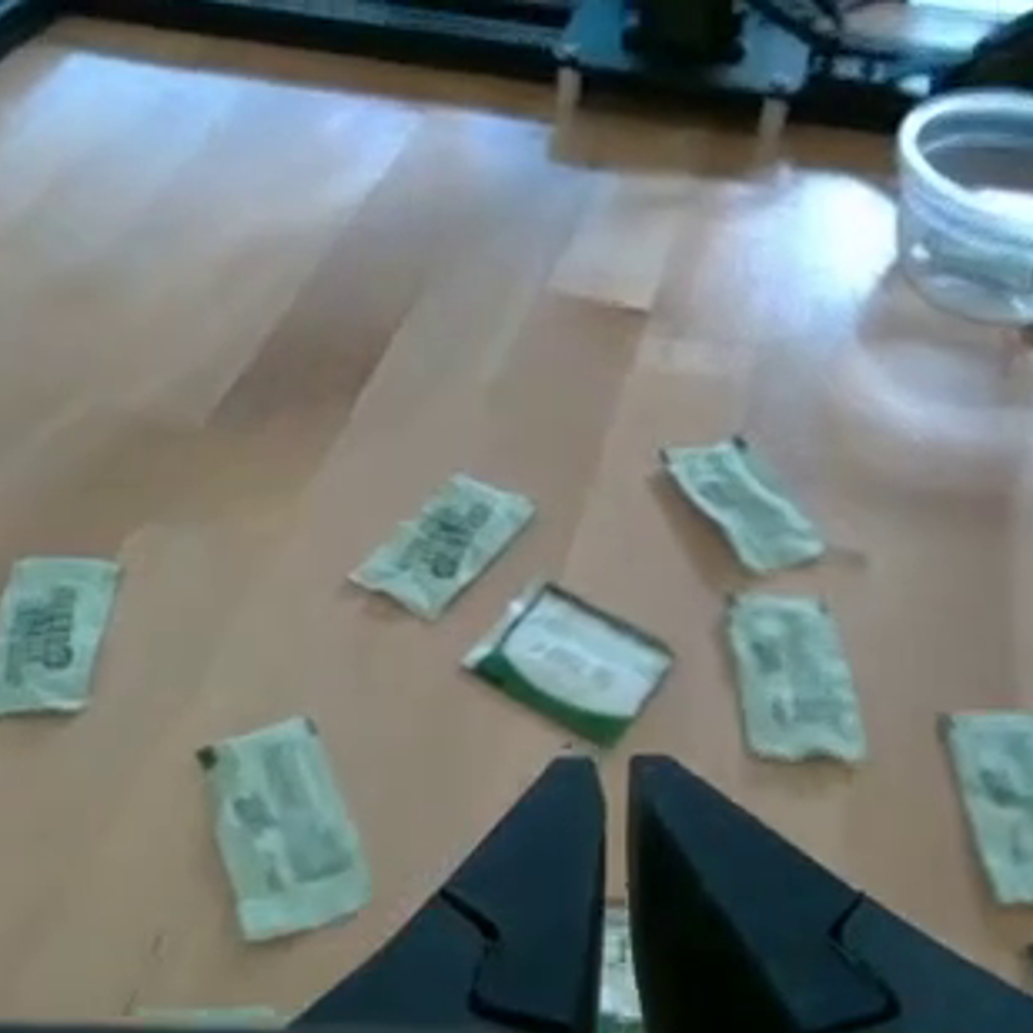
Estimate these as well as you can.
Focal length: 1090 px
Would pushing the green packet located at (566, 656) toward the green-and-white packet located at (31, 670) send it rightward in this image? No
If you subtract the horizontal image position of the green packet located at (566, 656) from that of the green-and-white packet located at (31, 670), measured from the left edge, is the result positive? No
